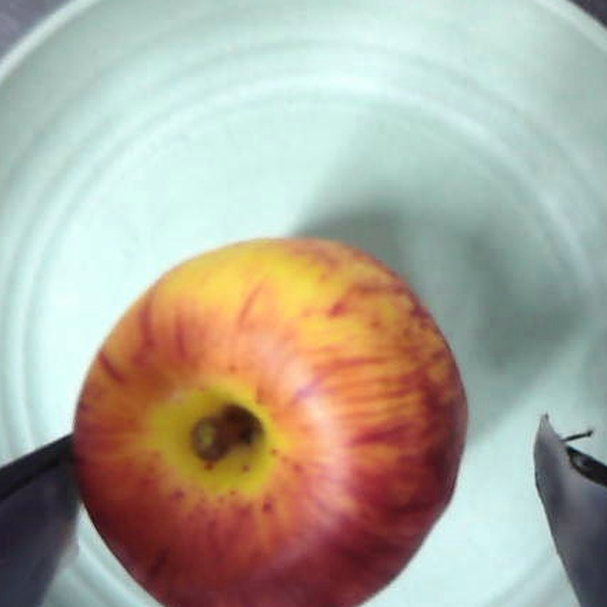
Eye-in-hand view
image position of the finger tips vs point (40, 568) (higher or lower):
higher
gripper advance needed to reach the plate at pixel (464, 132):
4 centimeters
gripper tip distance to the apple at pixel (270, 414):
4 centimeters
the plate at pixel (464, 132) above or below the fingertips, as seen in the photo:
above
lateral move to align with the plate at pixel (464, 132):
right: 3 centimeters
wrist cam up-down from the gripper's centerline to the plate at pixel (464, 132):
up: 6 centimeters
